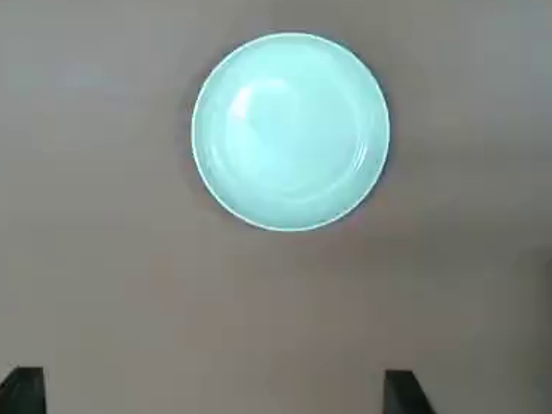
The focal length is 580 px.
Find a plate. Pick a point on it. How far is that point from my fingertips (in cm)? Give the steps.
Where the fingertips would meet: at (217, 378), depth ≈ 15.6 cm
Plate: at (289, 131), depth ≈ 59.7 cm
Ahead = object depth - fingertip depth = 59.7 - 15.6 = 44.1 cm
Right of the fingertips ≈ 5.1 cm
Down from the fingertips ≈ -11.2 cm
Distance = √(ahead² + right² + down²) = √(44.1² + 5.1² + (-11.2)²) = 45.8 cm
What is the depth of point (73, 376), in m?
0.65
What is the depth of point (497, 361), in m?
0.64
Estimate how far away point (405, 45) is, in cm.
59.1
